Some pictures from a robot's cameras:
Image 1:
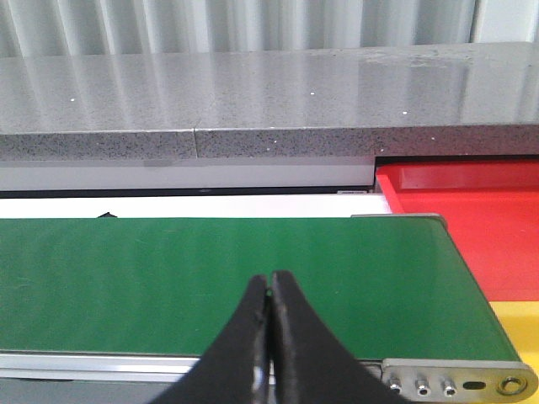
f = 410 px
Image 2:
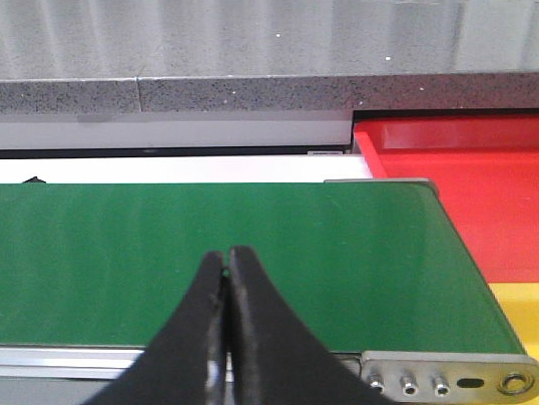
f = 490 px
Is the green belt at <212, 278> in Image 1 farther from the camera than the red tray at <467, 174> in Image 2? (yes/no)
no

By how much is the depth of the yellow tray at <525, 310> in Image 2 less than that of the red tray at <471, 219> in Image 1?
17.5 centimetres

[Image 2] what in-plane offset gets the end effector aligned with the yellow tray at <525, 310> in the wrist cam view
right by 18.0 centimetres, down by 12.6 centimetres

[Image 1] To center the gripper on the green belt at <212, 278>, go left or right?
left

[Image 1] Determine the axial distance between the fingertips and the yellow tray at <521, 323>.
15.5 centimetres

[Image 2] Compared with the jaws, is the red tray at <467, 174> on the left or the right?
right

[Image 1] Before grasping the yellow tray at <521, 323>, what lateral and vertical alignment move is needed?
right by 18.1 centimetres, down by 12.6 centimetres

